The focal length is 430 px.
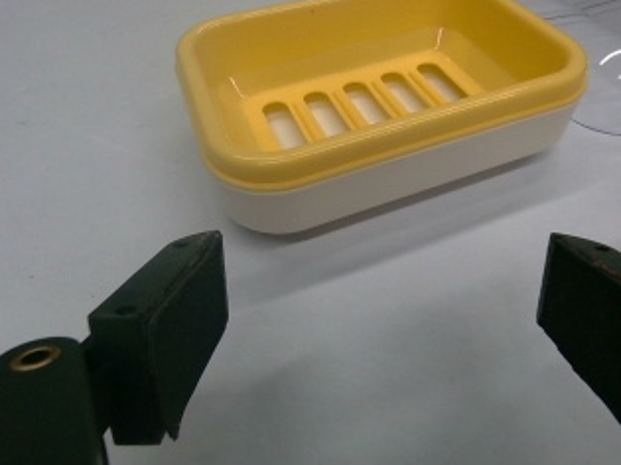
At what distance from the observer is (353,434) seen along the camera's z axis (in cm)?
10.4

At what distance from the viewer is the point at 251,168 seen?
0.380ft

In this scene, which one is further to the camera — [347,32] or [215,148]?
[347,32]

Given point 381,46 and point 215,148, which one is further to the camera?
point 381,46

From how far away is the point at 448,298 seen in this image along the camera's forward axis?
0.407ft

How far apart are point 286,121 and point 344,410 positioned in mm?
113

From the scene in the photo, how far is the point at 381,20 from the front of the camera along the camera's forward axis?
0.18 meters

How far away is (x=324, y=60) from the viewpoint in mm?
182

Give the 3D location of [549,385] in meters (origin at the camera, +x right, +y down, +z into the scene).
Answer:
(0.062, 0.039, 0.106)

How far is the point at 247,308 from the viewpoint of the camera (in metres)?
0.13

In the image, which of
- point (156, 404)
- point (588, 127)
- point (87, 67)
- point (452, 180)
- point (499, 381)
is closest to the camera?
point (156, 404)

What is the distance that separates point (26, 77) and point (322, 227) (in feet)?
0.59

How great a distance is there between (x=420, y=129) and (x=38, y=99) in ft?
0.60

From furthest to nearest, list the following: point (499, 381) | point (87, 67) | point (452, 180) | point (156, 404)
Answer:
point (87, 67), point (452, 180), point (499, 381), point (156, 404)

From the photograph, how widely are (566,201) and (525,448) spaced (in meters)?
0.09

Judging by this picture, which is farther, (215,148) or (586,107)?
(586,107)

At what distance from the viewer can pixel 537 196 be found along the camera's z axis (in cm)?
14.5

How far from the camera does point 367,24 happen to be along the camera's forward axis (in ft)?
0.59

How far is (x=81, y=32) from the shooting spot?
0.25m

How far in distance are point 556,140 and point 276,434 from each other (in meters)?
0.13

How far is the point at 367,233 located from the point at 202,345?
0.243 ft

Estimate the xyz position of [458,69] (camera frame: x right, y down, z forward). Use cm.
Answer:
(6.4, -7.0, 18.0)

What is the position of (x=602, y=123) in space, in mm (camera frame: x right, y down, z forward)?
(119, -45, 165)
